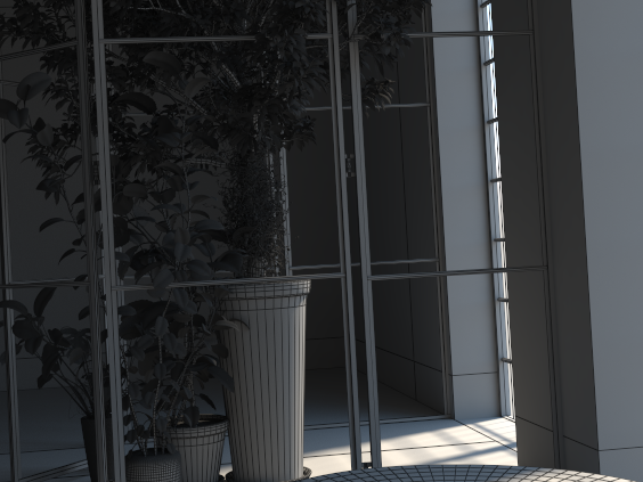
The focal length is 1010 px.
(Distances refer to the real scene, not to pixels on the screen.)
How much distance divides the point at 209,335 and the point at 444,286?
2.65 meters

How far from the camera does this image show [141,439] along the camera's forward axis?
16.6ft

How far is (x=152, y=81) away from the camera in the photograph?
575cm

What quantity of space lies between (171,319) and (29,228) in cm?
506

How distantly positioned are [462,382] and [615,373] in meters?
2.75

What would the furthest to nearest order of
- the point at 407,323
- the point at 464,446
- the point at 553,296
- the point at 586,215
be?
the point at 407,323, the point at 464,446, the point at 553,296, the point at 586,215

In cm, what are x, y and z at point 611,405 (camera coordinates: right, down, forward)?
(128, 72, 452)

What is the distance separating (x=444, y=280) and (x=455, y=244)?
28cm

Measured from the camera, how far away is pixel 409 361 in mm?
8317

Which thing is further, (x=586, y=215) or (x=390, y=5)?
(x=390, y=5)

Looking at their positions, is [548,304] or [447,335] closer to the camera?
[548,304]

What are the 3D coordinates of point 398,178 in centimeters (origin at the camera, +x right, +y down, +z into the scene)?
(63, -52, 836)

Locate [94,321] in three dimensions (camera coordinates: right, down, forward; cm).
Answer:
(-102, 36, 451)

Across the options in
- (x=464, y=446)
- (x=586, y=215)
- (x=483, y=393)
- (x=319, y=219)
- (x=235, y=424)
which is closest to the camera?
(x=586, y=215)

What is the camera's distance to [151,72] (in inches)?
198

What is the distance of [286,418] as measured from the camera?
542 centimetres

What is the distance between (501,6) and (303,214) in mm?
5461

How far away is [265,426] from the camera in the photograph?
5.38m

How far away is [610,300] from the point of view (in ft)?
14.9

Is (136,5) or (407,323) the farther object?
(407,323)

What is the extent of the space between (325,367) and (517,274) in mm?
5495

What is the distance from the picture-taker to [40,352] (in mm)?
10097

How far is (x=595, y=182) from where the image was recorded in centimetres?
452
